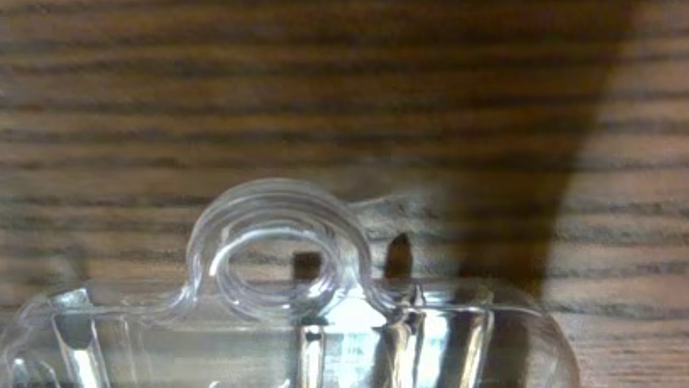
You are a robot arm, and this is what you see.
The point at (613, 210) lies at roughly 8.0 cm from the camera.
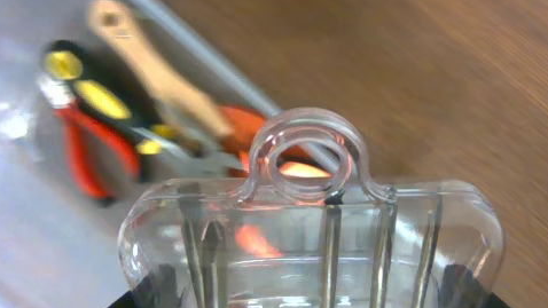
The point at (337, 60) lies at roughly 27.3 cm from the camera.
